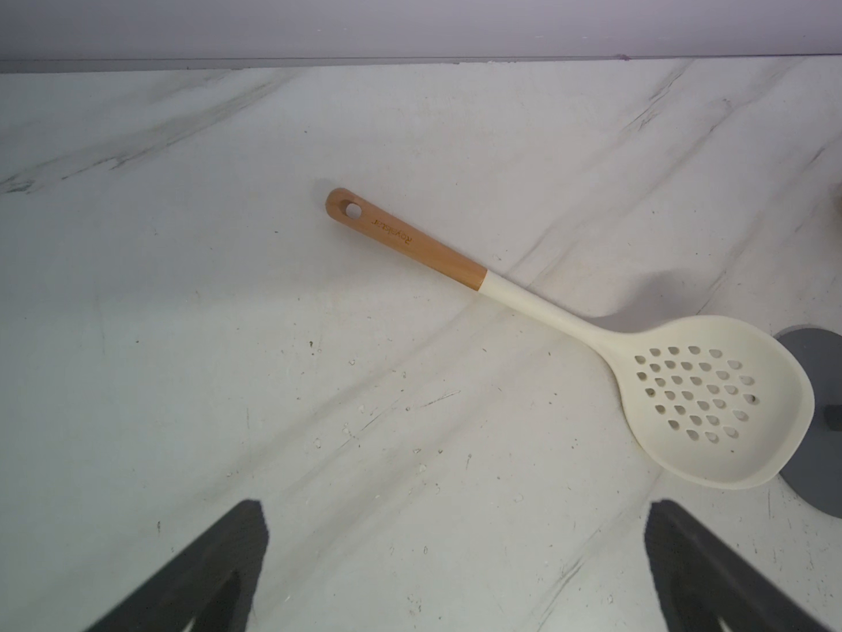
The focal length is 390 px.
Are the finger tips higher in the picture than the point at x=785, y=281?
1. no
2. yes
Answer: 1
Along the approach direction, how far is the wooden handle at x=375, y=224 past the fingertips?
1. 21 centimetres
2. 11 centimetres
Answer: 1
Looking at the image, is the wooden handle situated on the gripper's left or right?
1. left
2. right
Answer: 1
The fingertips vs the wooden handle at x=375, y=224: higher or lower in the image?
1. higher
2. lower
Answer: 2
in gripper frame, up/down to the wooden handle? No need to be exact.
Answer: 1 centimetre up
